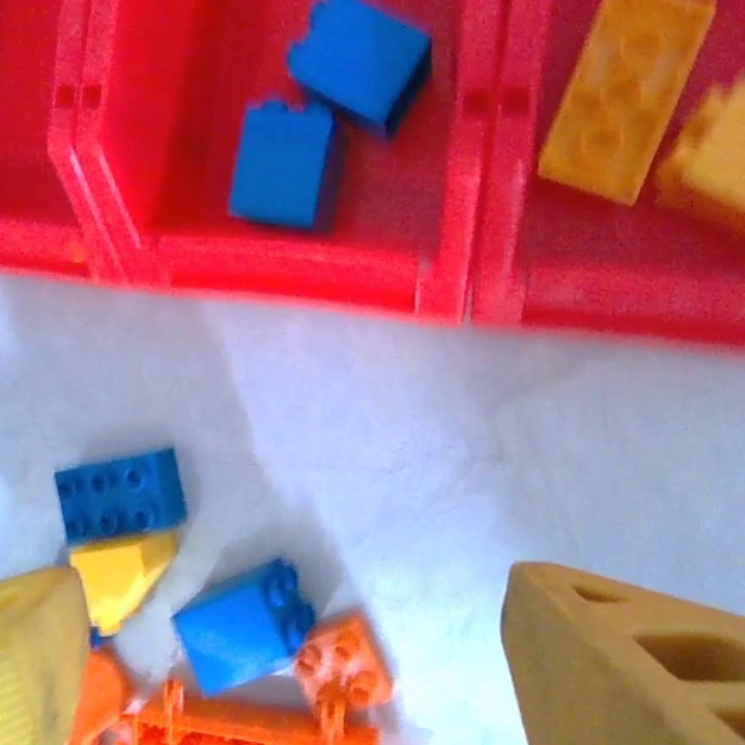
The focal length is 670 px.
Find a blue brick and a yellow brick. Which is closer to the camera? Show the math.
Blue brick: at (244, 629), depth ≈ 24.0 cm
Yellow brick: at (651, 26), depth ≈ 20.4 cm
Comparison: 20.4 < 24.0
Answer: yellow brick
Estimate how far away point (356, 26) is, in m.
0.222
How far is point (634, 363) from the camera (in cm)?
23.2
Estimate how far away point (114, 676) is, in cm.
28.1
